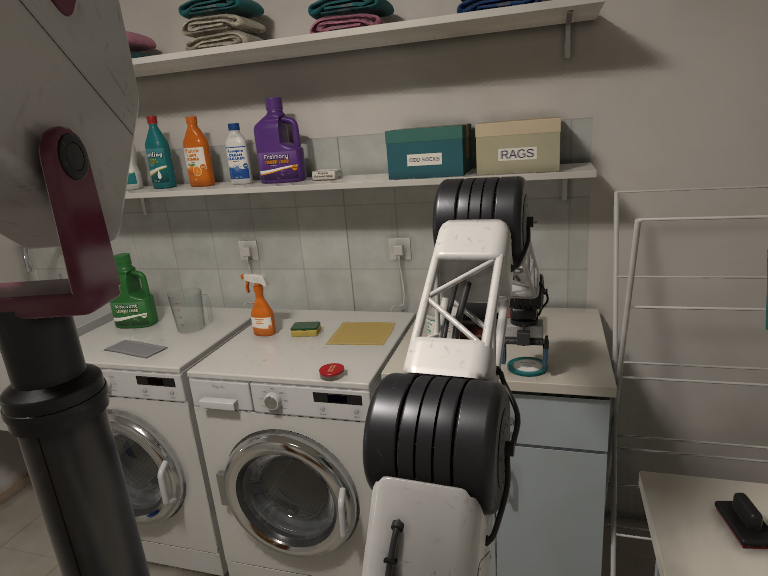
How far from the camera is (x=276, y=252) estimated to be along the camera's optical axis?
7.119ft

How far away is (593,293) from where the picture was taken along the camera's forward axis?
1.865m

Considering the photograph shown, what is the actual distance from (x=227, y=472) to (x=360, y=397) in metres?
0.536

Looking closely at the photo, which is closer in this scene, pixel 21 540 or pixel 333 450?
pixel 333 450

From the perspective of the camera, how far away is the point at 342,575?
174.8 cm

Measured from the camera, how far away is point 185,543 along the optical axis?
194.9 cm

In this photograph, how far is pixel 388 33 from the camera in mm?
1553

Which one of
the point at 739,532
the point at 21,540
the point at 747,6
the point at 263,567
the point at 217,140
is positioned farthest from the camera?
the point at 21,540

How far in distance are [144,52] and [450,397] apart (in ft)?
6.813

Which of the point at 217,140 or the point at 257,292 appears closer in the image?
the point at 257,292

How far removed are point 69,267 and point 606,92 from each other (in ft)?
5.651

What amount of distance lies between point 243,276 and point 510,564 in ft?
4.124

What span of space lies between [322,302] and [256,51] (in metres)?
0.952

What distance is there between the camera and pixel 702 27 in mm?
1548

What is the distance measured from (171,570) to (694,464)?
6.456 ft

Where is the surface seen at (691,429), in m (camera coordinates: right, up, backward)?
(1.094, -0.504, -1.914)

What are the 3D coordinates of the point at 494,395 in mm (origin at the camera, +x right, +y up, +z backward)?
(111, -108, -541)

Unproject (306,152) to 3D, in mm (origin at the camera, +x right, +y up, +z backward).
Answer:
(-289, 505, -2003)

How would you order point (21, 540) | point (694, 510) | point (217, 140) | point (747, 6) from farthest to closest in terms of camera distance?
point (21, 540) > point (217, 140) > point (747, 6) > point (694, 510)

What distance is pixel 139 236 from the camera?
2.338 m

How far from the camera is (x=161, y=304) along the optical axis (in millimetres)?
2419

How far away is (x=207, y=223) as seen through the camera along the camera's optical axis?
7.283 feet

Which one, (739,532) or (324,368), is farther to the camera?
(324,368)
